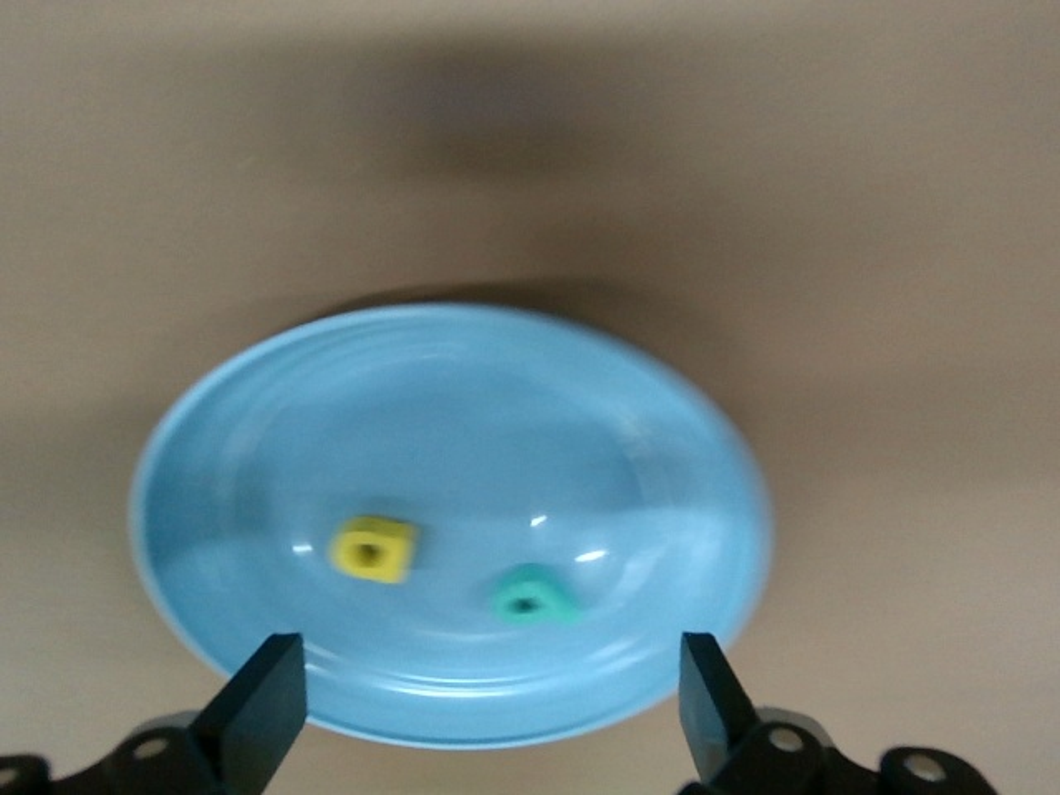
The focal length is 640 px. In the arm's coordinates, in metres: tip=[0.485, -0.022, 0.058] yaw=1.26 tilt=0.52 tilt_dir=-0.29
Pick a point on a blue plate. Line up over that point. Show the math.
Blue plate: at (572, 504)
Spot straight below the gripper: (500, 486)
Offset right in the image ≈ 0.024 m
Offset up in the image ≈ -0.008 m
Image right, in the arm's axes = (cos(yaw), sin(yaw)) = (cos(1.26), sin(1.26)) = (0.306, 0.952)
Image up, in the arm's axes = (-sin(yaw), cos(yaw)) = (-0.952, 0.306)
Move = offset right × image right + offset up × image up = 0.024 × (0.306, 0.952) + (-0.008) × (-0.952, 0.306) = (0.015, 0.020) m
Goal = tip + move = (0.485, -0.022) + (0.015, 0.020) = (0.500, -0.002) m
Length of the move = √(0.015² + 0.020²) = 0.025 m
Already lined up (within 0.02 m)? 0.025 ≥ 0.02, so no
